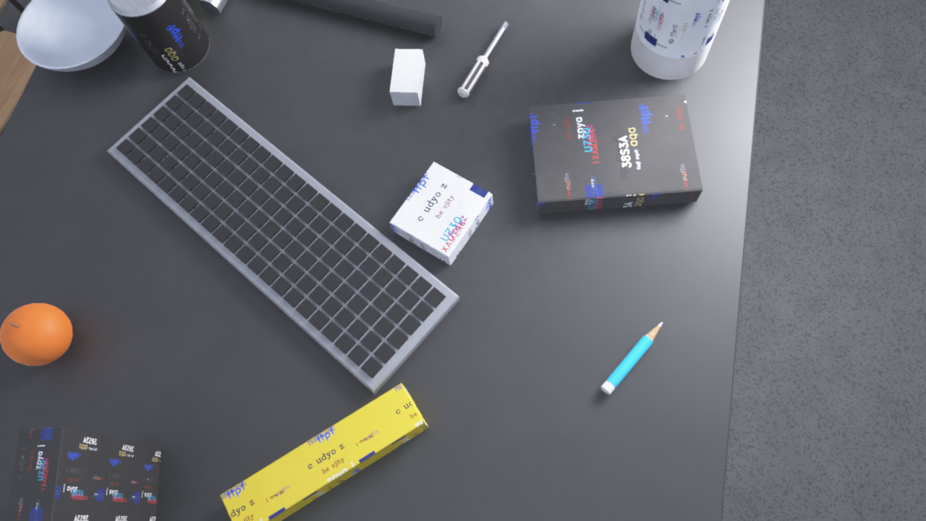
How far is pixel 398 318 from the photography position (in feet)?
2.344

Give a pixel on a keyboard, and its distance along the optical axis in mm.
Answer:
(286, 233), 757 mm

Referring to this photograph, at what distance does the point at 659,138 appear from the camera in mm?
751

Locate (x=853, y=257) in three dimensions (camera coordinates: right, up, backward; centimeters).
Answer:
(80.9, 0.7, -145.2)

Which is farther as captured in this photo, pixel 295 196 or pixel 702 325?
pixel 295 196

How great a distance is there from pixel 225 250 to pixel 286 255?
6.9 centimetres

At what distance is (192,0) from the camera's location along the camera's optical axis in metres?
0.903

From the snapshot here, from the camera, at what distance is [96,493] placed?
1.923 ft

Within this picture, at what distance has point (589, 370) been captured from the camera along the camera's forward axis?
0.699 metres

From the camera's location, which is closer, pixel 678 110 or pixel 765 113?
pixel 678 110

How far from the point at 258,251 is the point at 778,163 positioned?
4.007ft

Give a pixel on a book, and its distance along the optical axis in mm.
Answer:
[613,154], 749 mm

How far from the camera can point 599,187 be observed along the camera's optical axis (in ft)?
2.415

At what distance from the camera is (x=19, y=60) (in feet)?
5.858

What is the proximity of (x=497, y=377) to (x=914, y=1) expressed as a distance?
1.588 m

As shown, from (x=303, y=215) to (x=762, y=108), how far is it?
4.015 feet

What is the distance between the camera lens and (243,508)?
641mm

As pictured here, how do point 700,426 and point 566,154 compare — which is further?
point 566,154

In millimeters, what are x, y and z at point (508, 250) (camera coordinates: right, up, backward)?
(49, 11, -750)
